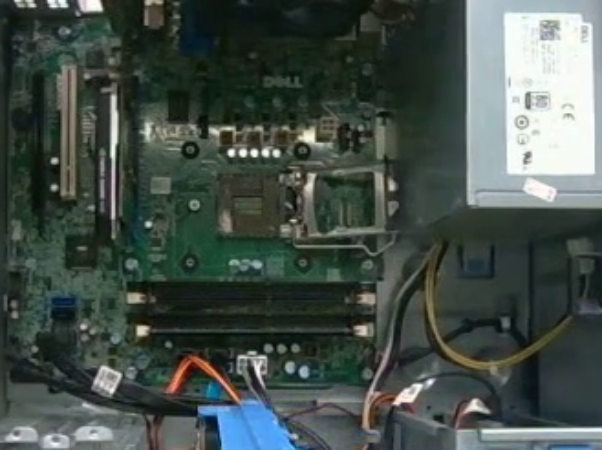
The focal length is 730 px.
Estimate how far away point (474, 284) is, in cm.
49.5
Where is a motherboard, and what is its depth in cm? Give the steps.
Location: (204, 191)
Edges: (11, 191), (394, 197)
Apparent span = sqrt((394 - 11)^2 + (197 - 191)^2) = 383 px
Actual span: about 24.8 cm
Distance = focal length * actual span / apparent span = 730 * 24.8 / 383 = 47.3 cm
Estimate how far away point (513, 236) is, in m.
0.447
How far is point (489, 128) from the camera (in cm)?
34.4
